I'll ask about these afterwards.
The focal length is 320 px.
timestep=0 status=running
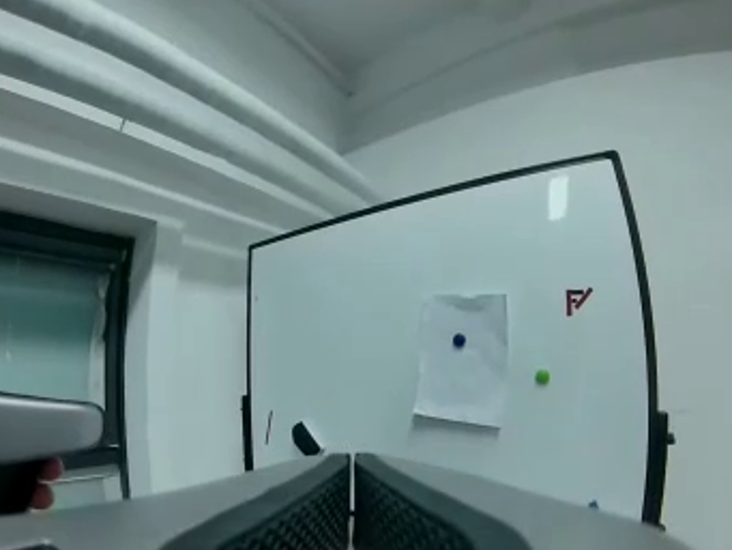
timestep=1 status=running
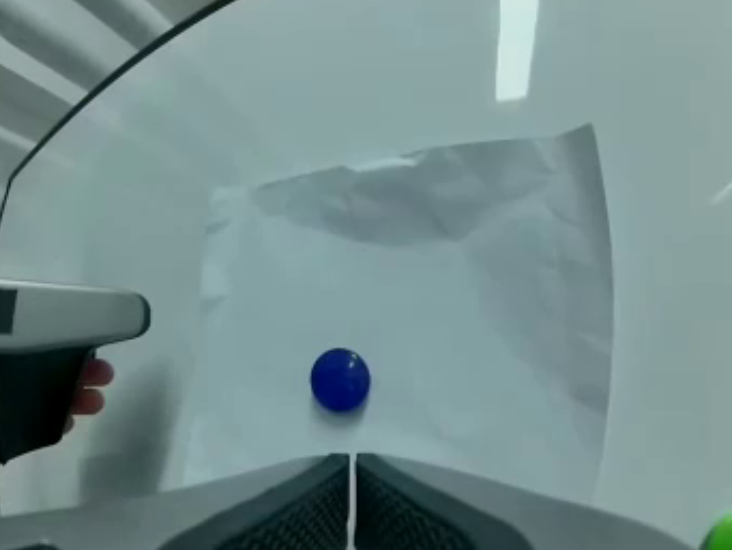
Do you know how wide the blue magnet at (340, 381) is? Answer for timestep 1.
about 27 millimeters
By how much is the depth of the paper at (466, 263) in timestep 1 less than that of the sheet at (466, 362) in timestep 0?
584 millimeters
